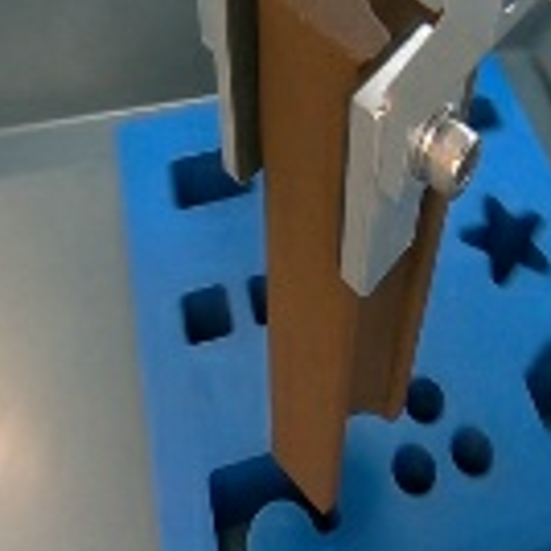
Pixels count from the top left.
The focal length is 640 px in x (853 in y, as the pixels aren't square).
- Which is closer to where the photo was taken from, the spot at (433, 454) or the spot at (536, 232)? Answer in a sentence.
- That's the spot at (433, 454).
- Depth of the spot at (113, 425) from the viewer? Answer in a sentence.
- The depth is 33.0 cm.
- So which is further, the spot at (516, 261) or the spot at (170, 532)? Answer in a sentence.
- The spot at (516, 261) is farther.
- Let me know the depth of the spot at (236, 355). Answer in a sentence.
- I'd say 29.2 cm.
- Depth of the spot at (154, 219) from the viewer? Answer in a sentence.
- I'd estimate 33.1 cm.
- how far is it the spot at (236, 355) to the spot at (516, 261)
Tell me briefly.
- approx 16.2 cm
